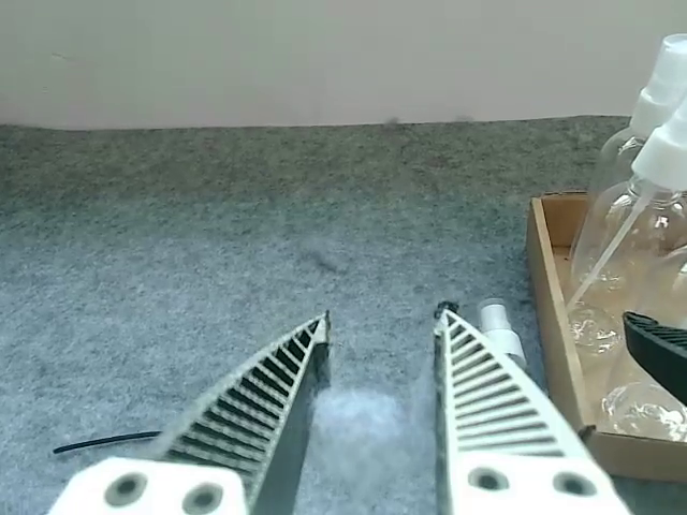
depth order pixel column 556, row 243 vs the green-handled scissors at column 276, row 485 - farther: Green-handled scissors not found
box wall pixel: column 555, row 323
